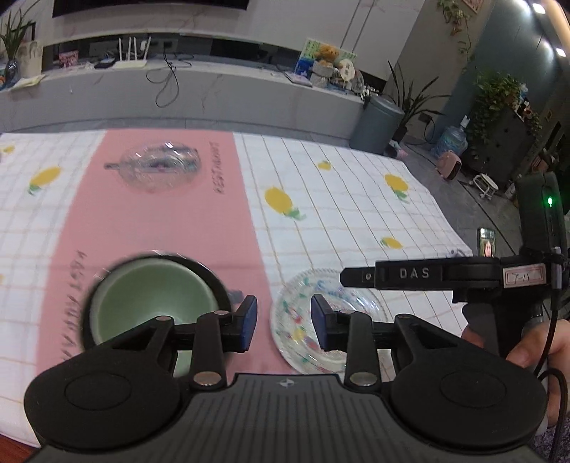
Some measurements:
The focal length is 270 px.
[request] Tell me the distance from the viewpoint to point (x=400, y=163). Measure in centimetres.
[reply] 73.8 centimeters
[request] What's the camera's distance to point (x=237, y=149) in centimetres?
[reply] 51.3 centimeters
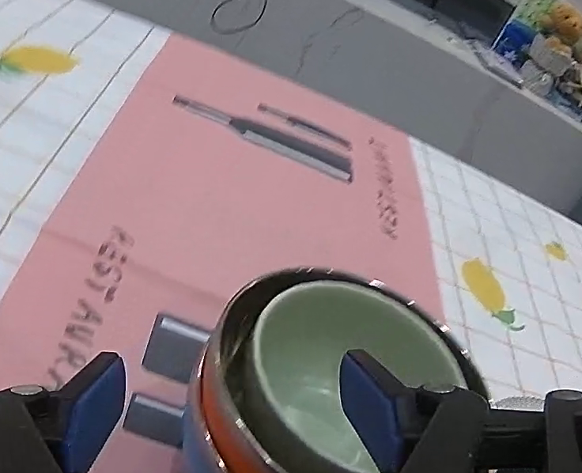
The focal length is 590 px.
[request] Tell me the distance from the viewpoint to point (x=189, y=33). Measure in centimetres.
[reply] 150.7 centimeters
[request] What's the camera's distance to point (x=133, y=35) in centimetres?
[reply] 56.5 centimeters
